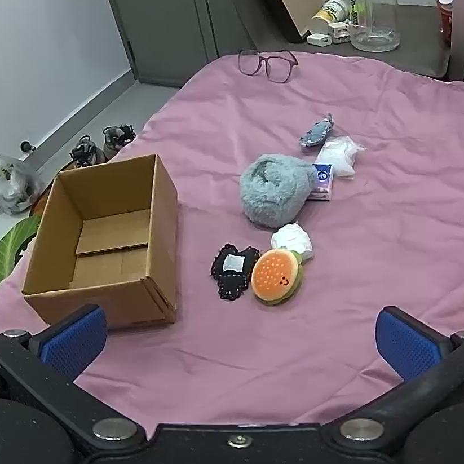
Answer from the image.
distance from camera to the white bag	57.6 centimetres
the burger plush at [277, 276] grip opening	5.3 centimetres
dist the empty open cardboard box at [109, 246] to the fluffy blue-grey plush at [275, 190]	24.5 centimetres
